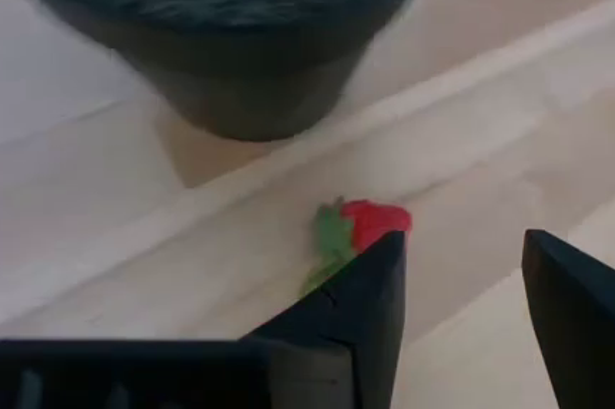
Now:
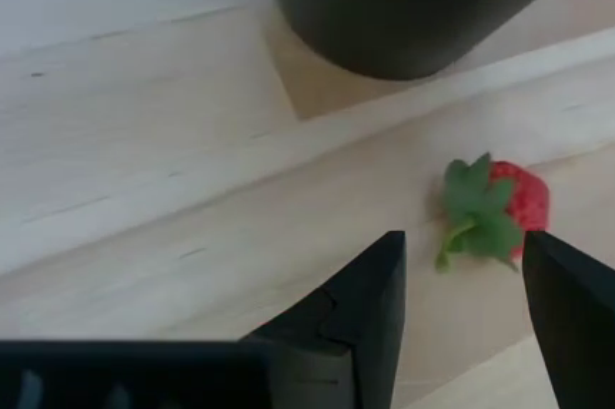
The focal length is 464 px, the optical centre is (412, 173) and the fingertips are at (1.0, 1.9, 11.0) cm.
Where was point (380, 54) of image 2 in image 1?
[248, 124]
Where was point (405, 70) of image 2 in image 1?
[275, 132]
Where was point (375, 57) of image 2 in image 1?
[246, 127]
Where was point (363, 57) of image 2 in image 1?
[237, 128]
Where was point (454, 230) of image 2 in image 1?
[327, 262]
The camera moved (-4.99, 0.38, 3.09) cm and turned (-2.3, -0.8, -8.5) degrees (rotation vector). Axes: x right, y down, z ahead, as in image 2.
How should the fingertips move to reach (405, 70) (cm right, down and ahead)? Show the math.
Same point in image 1: (275, 132)
Lens distortion: small
With the camera's turn undone = (275, 132) rotated by (2.3, 0.8, 8.5) degrees = (290, 94)
Parallax in x = 290 - 405 = -115 px
Pixels from centre = 290 - 412 = -122 px
Depth = (focal length * move right - pixels from centre * move ahead) / parallax = (464 * (-4.99) - (-122) * 3.09) / (-115) = (-2315.36 - (-376.98)) / (-115) = -1938.38 / (-115) = 16.9 cm
Right of the camera = (x - centre x) * depth / focal length = (405 - 412) * 16.9 / 464 = -0.3 cm
Down from the camera = (y - centre y) * depth / focal length = (70 - 173) * 16.9 / 464 = -3.8 cm
From the fingertips = (right, down, depth) - fingertips = (-0.3, -3.8, 16.9) - (1.0, 1.9, 11.0) = (-1.3, -5.7, 5.9) cm
If I closed now, would that point be between the fingertips? no
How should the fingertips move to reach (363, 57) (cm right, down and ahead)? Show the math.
Same point in image 1: (237, 128)
Lens distortion: small
With the camera's turn undone = (237, 128) rotated by (2.3, 0.8, 8.5) degrees = (253, 84)
Parallax in x = 253 - 363 = -110 px
Pixels from centre = 253 - 412 = -159 px
Depth = (focal length * move right - pixels from centre * move ahead) / parallax = (464 * (-4.99) - (-159) * 3.09) / (-110) = (-2315.36 - (-491.31)) / (-110) = -1824.05 / (-110) = 16.6 cm
Right of the camera = (x - centre x) * depth / focal length = (363 - 412) * 16.6 / 464 = -1.8 cm
Down from the camera = (y - centre y) * depth / focal length = (57 - 173) * 16.6 / 464 = -4.2 cm
From the fingertips = (right, down, depth) - fingertips = (-1.8, -4.2, 16.6) - (1.0, 1.9, 11.0) = (-2.8, -6.1, 5.6) cm
If I closed now, would that point be between the fingertips? no
